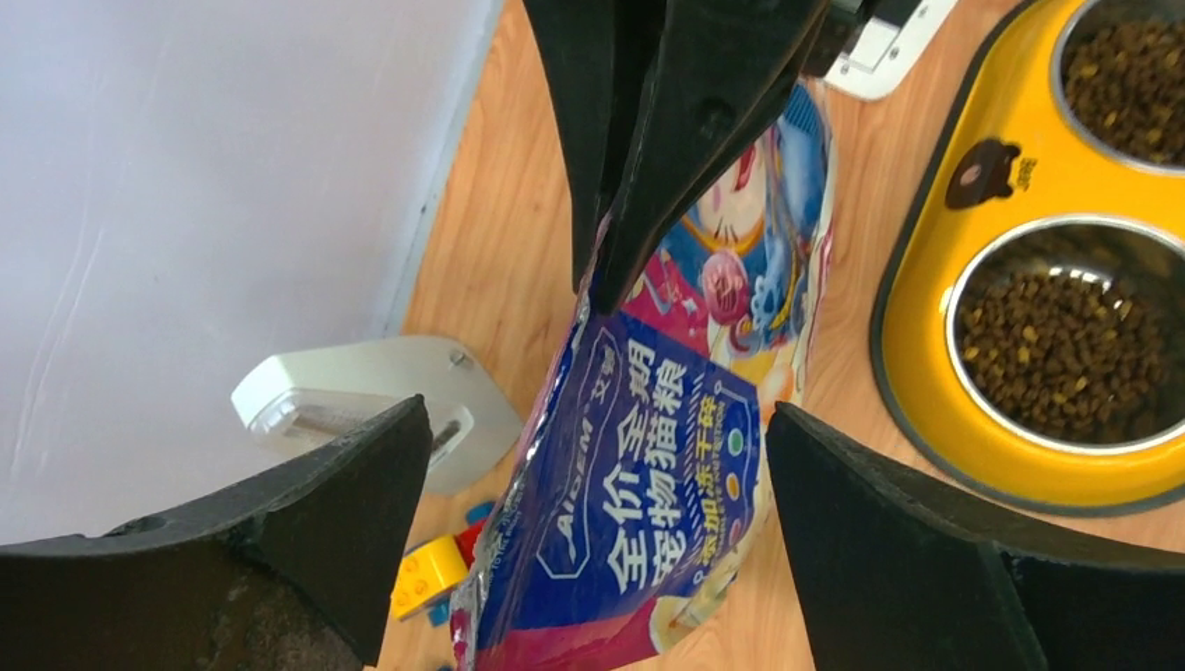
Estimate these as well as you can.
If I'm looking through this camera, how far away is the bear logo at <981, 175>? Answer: 37.8 centimetres.
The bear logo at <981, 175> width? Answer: 3.2 centimetres.
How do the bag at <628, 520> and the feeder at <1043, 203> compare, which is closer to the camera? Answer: The bag.
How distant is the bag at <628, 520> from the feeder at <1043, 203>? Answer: 33.5 centimetres.
